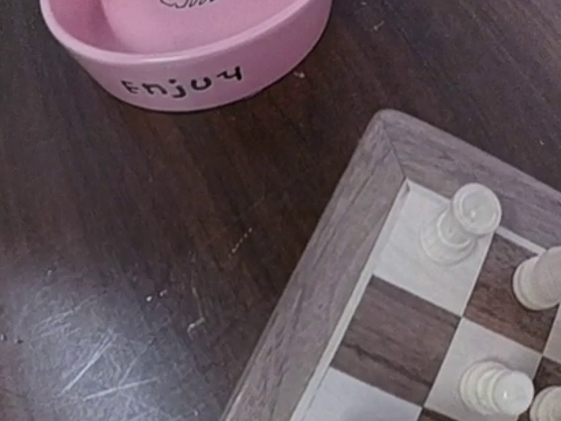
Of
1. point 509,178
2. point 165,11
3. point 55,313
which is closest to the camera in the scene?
point 509,178

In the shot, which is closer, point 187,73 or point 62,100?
point 187,73

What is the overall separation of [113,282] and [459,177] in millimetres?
128

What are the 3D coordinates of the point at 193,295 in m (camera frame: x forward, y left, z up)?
(0.162, 0.031, -0.030)

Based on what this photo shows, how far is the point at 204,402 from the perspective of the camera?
0.150m

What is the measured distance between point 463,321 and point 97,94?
171mm

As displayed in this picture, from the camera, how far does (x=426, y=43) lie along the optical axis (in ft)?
0.617

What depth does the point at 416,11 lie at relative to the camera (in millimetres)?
194

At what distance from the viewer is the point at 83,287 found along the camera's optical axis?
16.5 centimetres

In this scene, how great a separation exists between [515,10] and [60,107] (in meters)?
0.218

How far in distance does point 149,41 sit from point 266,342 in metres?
0.133

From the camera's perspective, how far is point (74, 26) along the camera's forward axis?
0.169 meters

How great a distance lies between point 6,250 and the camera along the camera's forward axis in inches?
6.75

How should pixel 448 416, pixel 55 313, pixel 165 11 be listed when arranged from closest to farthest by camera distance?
pixel 448 416 < pixel 55 313 < pixel 165 11

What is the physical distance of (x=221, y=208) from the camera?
171mm

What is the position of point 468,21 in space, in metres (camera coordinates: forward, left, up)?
(0.191, -0.085, 0.089)

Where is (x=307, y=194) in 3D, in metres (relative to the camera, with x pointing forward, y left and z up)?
(0.170, -0.010, 0.006)

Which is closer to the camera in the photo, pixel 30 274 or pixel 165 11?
pixel 30 274

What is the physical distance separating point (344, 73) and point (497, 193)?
0.081 m

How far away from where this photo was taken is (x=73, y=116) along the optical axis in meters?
0.187

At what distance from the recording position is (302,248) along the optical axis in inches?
6.48

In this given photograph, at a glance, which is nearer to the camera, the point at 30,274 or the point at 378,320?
the point at 378,320

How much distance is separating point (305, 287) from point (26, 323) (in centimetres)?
11.4
